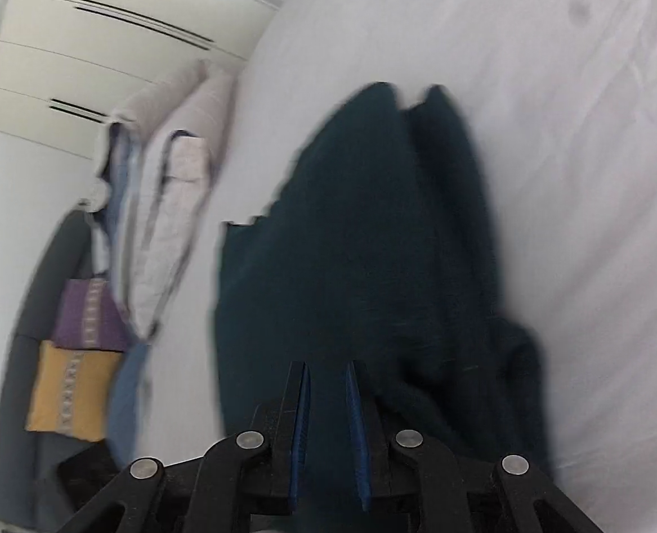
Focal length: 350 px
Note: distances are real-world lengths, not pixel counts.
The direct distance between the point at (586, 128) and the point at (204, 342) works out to 501 mm.
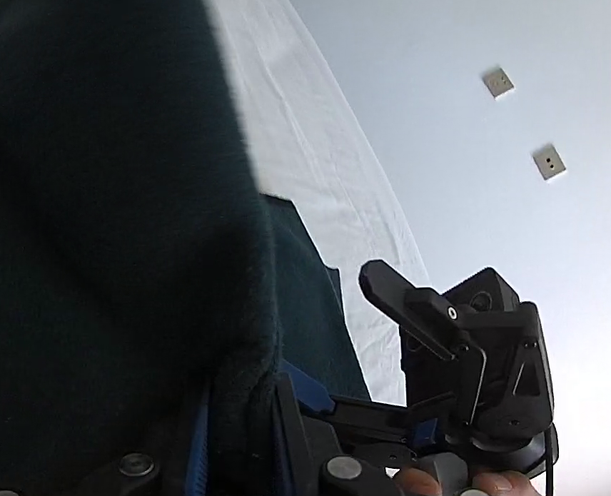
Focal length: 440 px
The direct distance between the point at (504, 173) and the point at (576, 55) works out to 543 mm.
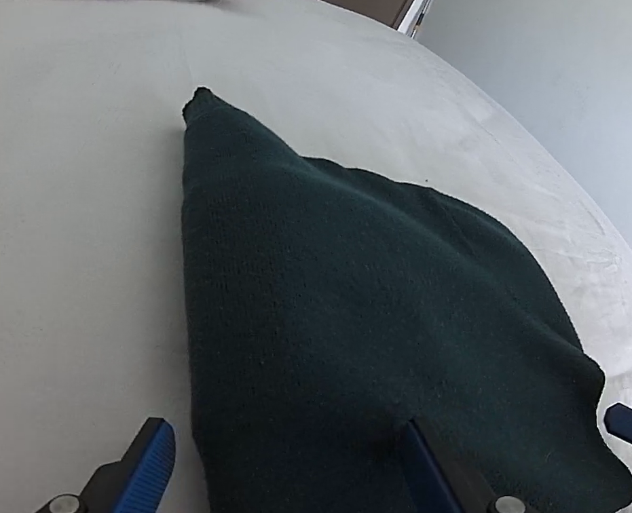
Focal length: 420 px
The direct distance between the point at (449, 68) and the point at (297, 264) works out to 1265 mm.
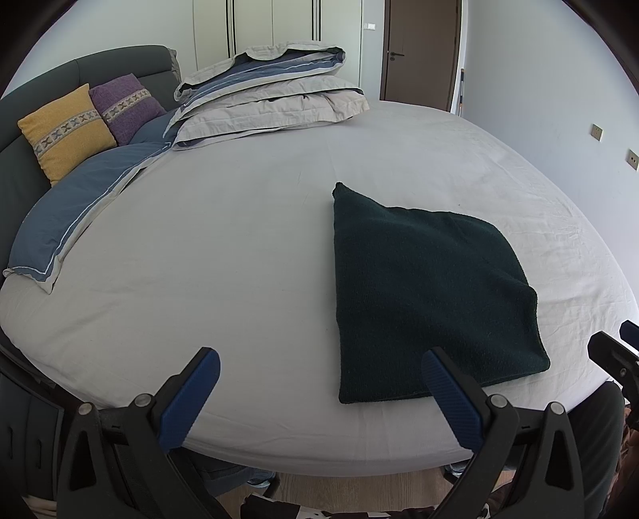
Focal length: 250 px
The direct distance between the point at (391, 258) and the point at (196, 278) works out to 239 mm.
